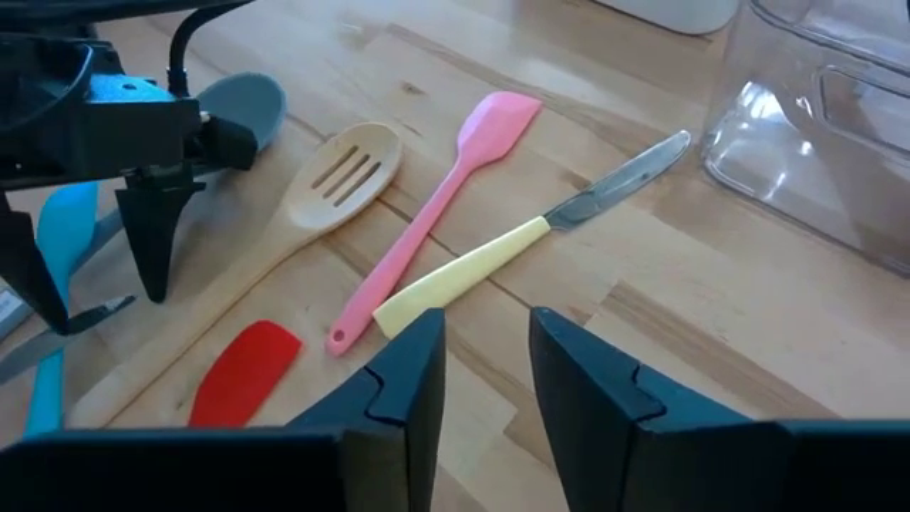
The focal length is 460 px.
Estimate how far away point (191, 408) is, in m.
0.250
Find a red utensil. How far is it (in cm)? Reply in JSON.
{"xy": [248, 370], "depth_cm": 25.3}
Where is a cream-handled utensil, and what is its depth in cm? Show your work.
Pixel: (441, 286)
Edge pixels: (378, 324), (690, 139)
Size in pixels = √((690 − 378)² + (324 − 139)²) = 363 px
Physical size ≈ 21.4 cm
Distance from the camera = focal length × physical size / size in pixels = 460 × 21.4 / 363 = 27.1 cm
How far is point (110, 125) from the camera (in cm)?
21.4
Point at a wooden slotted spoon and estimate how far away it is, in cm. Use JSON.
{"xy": [349, 172], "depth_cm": 30.6}
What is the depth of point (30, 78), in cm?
20.3
